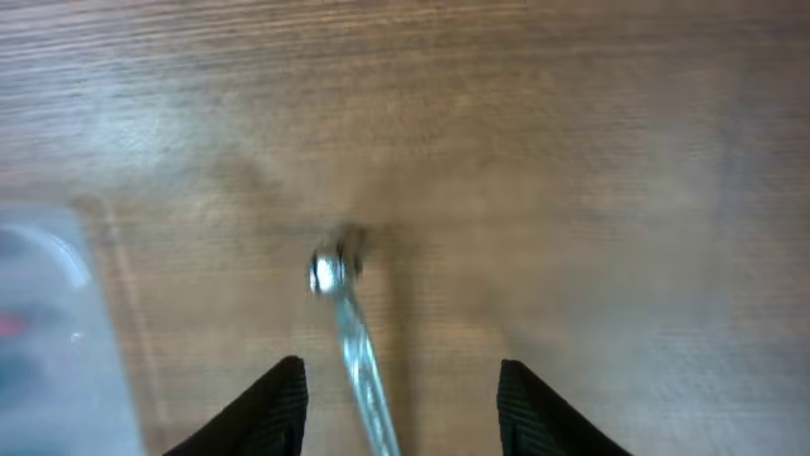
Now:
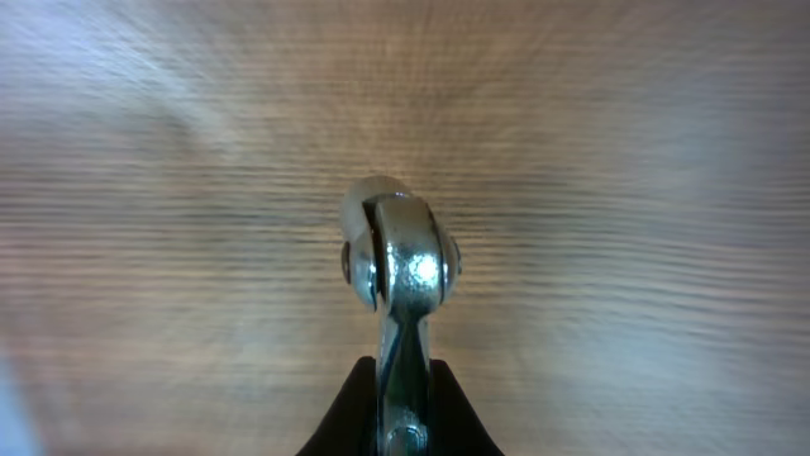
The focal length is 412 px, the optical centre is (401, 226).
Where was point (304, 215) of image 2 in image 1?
[337, 227]
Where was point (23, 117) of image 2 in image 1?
[152, 171]
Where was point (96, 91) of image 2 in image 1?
[200, 151]
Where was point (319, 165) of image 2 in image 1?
[347, 190]
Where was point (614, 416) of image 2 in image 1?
[585, 377]
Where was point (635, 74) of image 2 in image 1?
[555, 115]
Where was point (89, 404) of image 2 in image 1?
[176, 386]
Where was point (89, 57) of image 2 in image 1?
[197, 130]
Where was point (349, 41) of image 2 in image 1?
[364, 108]
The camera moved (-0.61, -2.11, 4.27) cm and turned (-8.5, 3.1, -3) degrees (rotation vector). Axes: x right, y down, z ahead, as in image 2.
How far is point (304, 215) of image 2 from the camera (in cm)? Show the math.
Same point in image 1: (337, 227)
Lens distortion: small
Corrected for the turn = (337, 227) rotated by (8.5, -3.1, 3) degrees = (315, 161)
Shift in y = 161 - 215 = -54 px
Pixels from centre = 161 - 226 = -65 px
Depth = (focal length * move down - pixels from centre * move ahead) / shift = (412 * (-2.11) - (-65) * 4.27) / (-54) = (-869.32 - (-277.55)) / (-54) = -591.77 / (-54) = 11.0 cm
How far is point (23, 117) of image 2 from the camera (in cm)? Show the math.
Same point in image 1: (152, 171)
Lens distortion: small
Corrected for the turn = (152, 171) rotated by (8.5, -3.1, 3) degrees = (116, 89)
Shift in x = 116 - 23 = 93 px
Pixels from centre = 116 - 401 = -285 px
Depth = (focal length * move right - pixels from centre * move ahead) / shift = (412 * (-0.61) - (-285) * 4.27) / 93 = (-251.32 - (-1216.95)) / 93 = 965.63 / 93 = 10.4 cm
